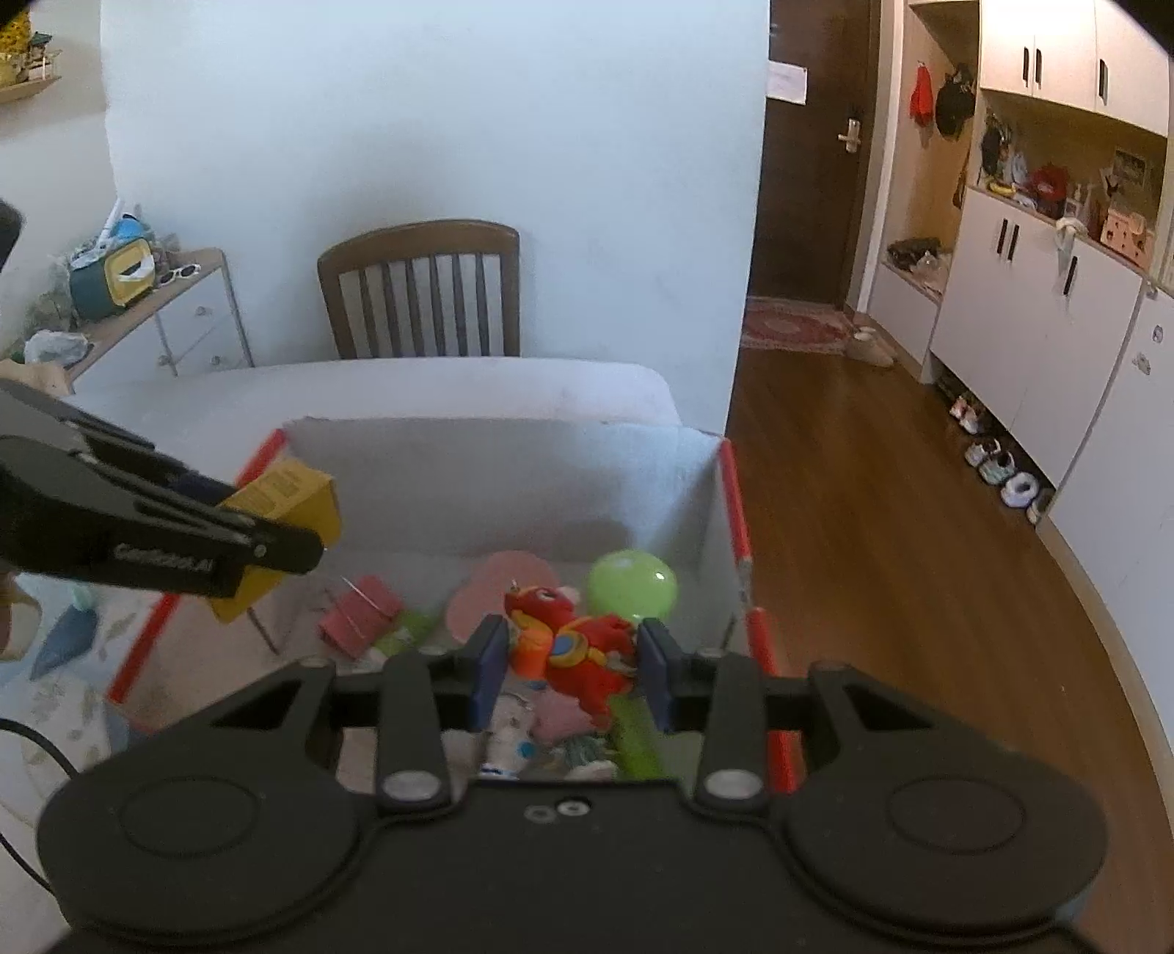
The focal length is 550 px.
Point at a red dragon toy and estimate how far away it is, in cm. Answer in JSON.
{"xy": [585, 657], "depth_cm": 13.6}
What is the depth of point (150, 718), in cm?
18.2
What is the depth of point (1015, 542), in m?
1.39
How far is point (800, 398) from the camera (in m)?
2.00
